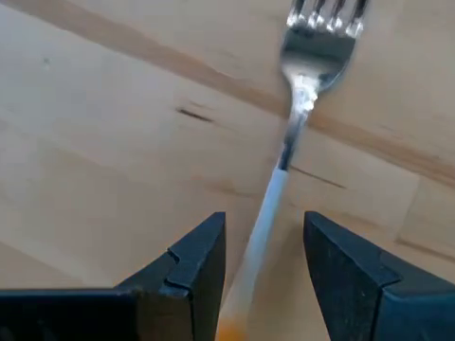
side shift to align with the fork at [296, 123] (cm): right 1.0
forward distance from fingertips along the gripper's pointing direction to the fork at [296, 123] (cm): 1.6
